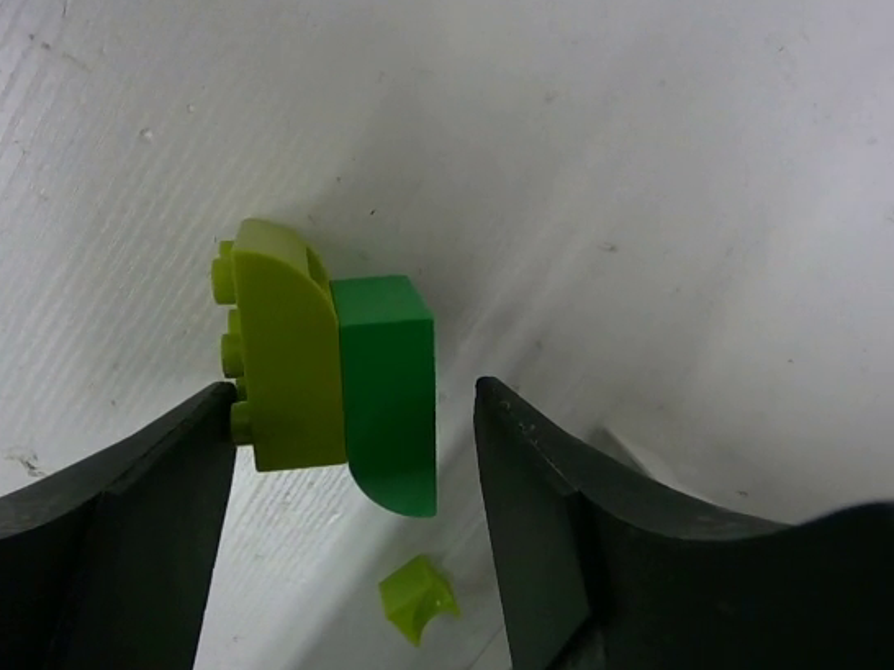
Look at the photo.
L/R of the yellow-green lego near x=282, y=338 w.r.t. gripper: left
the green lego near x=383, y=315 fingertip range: 30 millimetres
